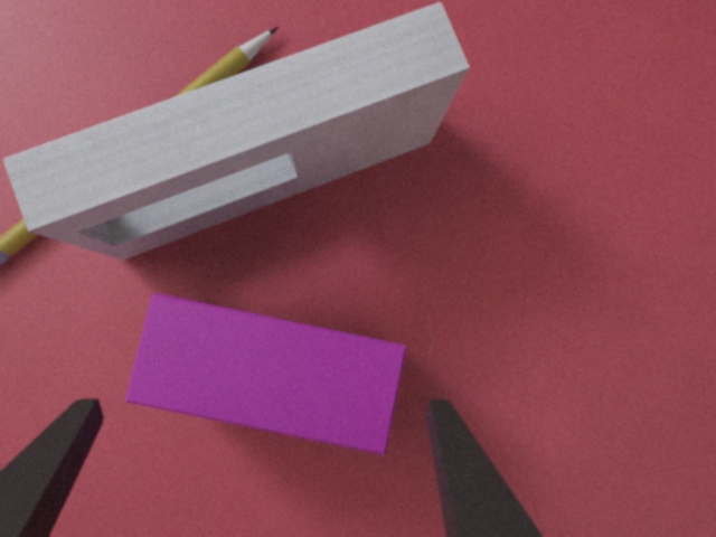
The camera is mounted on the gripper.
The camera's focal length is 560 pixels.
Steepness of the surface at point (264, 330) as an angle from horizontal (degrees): 0
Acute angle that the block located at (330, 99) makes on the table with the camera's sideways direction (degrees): 22
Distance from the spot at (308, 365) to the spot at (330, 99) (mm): 76
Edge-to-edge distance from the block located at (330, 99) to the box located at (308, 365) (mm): 25
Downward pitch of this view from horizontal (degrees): 83
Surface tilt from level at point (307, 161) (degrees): 90
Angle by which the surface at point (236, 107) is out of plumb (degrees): 90
